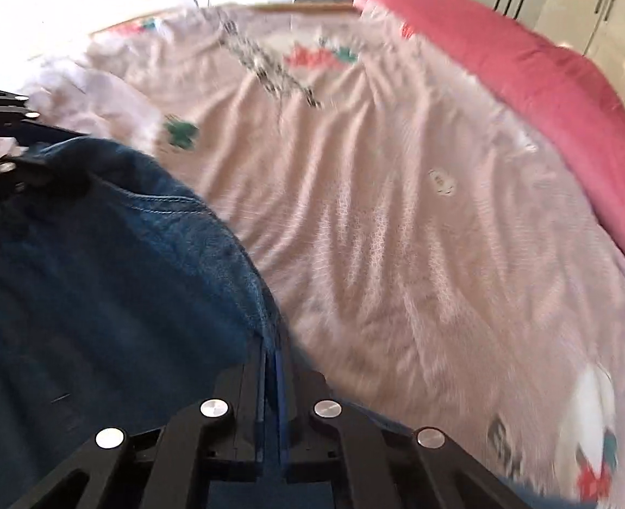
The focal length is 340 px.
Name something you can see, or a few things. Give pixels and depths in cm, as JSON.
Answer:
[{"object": "denim pants", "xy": [82, 309], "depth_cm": 15.8}, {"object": "sheet", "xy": [408, 227], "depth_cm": 26.1}]

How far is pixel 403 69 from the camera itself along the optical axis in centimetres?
43.8

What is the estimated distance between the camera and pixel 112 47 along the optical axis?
334 mm

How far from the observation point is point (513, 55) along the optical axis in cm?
44.6

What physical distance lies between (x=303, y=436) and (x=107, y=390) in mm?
136

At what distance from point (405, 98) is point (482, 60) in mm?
244

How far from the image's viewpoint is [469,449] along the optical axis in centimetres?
17.0

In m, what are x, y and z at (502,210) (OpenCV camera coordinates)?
(0.197, -0.045, 0.301)

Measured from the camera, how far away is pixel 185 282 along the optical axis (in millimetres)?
163

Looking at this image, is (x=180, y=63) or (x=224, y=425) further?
(x=180, y=63)

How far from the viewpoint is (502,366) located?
8.16 inches

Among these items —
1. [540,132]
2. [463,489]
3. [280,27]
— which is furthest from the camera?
[280,27]

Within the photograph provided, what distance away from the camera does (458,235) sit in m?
0.269

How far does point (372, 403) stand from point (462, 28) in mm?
676

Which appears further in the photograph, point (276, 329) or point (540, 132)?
point (540, 132)

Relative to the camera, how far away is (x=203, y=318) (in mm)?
162

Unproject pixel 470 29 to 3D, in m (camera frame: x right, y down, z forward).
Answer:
(0.330, -0.440, 0.497)
